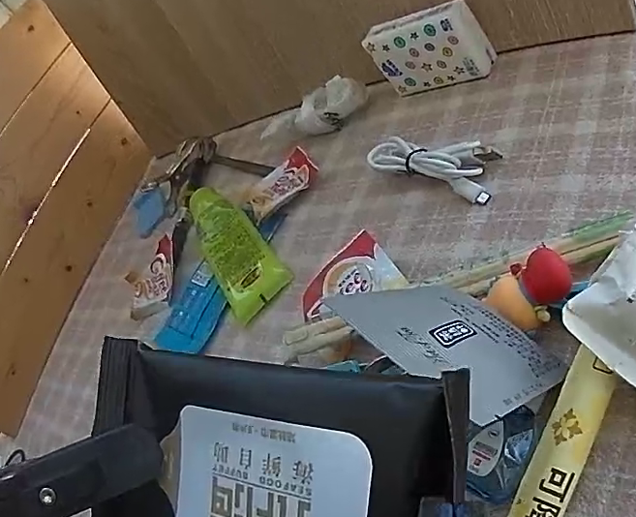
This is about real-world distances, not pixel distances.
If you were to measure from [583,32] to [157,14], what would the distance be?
0.376 m

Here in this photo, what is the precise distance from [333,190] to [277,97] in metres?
0.164

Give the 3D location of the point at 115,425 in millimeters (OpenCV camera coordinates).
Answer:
(-66, 50, 177)

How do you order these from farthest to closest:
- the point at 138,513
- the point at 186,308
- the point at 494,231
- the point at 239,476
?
1. the point at 186,308
2. the point at 494,231
3. the point at 138,513
4. the point at 239,476

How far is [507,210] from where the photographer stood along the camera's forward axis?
28.5 cm

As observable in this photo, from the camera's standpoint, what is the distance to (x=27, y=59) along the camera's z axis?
0.631 metres

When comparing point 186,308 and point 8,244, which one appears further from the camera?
point 8,244

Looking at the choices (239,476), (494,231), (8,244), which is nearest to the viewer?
(239,476)

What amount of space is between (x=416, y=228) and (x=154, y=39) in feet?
1.216

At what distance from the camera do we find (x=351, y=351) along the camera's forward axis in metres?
0.292

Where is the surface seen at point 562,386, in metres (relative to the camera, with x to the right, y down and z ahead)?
(0.091, 0.047, 0.205)

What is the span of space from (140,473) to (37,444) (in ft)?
1.365

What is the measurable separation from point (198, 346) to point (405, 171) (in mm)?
173

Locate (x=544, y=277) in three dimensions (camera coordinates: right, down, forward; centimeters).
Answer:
(8.6, 0.6, 21.8)

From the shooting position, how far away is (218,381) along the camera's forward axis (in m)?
0.161

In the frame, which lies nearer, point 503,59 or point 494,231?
point 494,231

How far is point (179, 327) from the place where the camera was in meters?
0.419

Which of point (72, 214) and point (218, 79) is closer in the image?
point (218, 79)

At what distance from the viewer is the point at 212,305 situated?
1.327ft

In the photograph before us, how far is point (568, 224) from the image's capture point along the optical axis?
25.5 centimetres

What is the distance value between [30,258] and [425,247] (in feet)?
1.569

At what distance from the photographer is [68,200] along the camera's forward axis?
63.8 centimetres

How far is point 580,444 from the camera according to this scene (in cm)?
17.7
